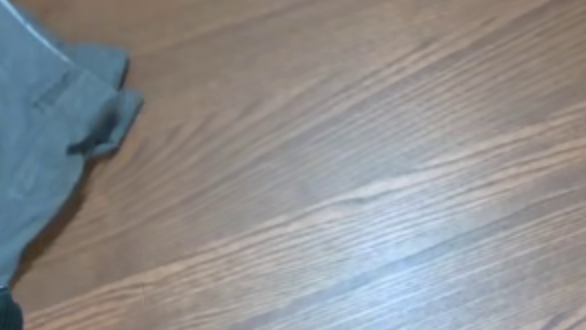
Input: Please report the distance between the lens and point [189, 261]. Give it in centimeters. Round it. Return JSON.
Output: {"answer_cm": 58}
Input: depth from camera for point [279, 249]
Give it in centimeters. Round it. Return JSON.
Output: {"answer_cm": 58}
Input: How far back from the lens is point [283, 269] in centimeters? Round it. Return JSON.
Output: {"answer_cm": 58}
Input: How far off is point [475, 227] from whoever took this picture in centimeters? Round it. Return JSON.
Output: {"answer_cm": 58}
